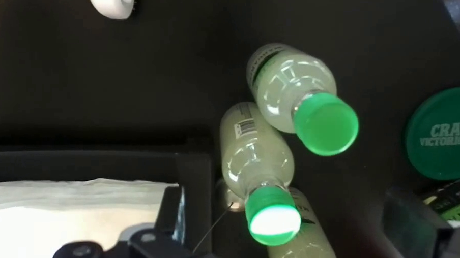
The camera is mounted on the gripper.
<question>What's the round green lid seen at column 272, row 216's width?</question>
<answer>2.4 centimeters</answer>
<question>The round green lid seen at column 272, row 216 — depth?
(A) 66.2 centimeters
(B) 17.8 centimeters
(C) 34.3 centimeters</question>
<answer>(B) 17.8 centimeters</answer>
